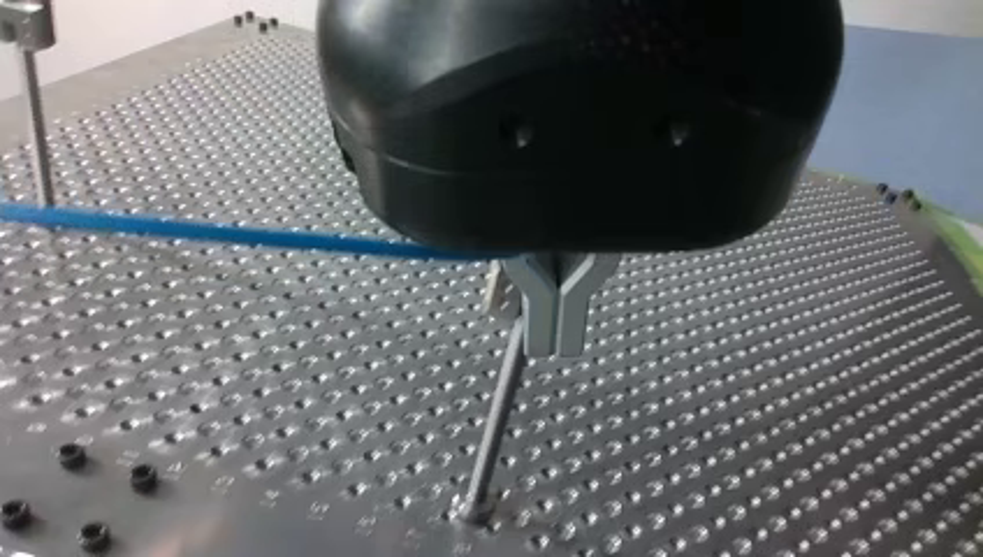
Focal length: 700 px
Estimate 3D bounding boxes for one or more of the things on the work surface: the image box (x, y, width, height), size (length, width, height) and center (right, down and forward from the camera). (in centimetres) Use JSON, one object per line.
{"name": "metal post", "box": [454, 318, 72, 204], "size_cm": [1.5, 1.1, 9.0], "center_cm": [0.1, 6.2, 27.6]}

